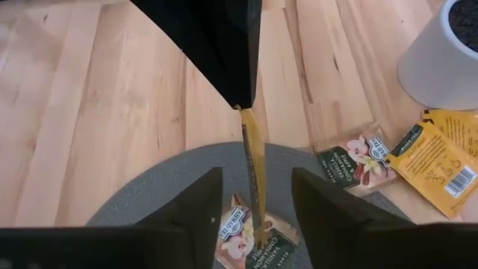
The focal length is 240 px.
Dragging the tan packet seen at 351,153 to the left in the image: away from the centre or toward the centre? toward the centre
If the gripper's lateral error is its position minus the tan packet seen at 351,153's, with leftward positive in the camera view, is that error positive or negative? positive
